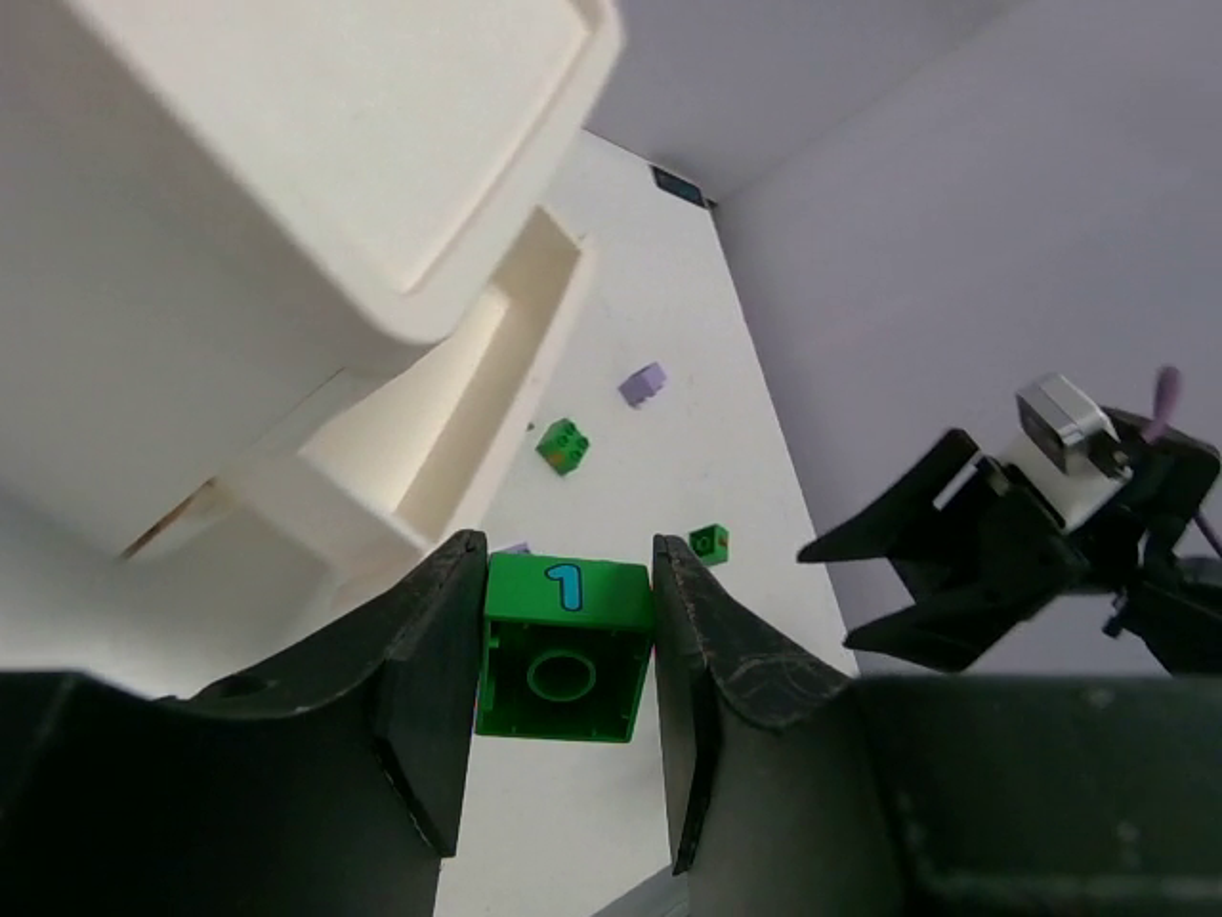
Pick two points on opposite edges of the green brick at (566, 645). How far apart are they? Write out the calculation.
Real size ≈ 3.6 cm
Edges: (559, 738), (573, 559)
Size in the image = √((573 − 559)² + (738 − 559)²) = 180 px
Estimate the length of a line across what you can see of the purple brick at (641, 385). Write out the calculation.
Real size ≈ 4.2 cm
Edges: (624, 398), (661, 371)
Size in the image = √((661 − 624)² + (398 − 371)²) = 46 px
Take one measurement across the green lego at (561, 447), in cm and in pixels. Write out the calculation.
Real size ≈ 3.8 cm
Edges: (547, 462), (580, 429)
Size in the image = √((580 − 547)² + (462 − 429)²) = 47 px
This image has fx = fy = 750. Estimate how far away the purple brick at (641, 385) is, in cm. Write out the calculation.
Depth = focal length × real size / size in the image = 750 × 4.2 / 46 = 68.5 cm
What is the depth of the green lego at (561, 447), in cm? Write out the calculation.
Depth = focal length × real size / size in the image = 750 × 3.8 / 47 = 60.6 cm
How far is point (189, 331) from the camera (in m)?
0.218
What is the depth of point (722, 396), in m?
0.834
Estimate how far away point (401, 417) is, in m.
0.401
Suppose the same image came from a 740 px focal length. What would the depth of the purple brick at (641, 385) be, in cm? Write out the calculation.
Depth = focal length × real size / size in the image = 740 × 4.2 / 46 = 67.6 cm
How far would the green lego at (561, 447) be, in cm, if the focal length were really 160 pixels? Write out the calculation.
Depth = focal length × real size / size in the image = 160 × 3.8 / 47 = 12.9 cm
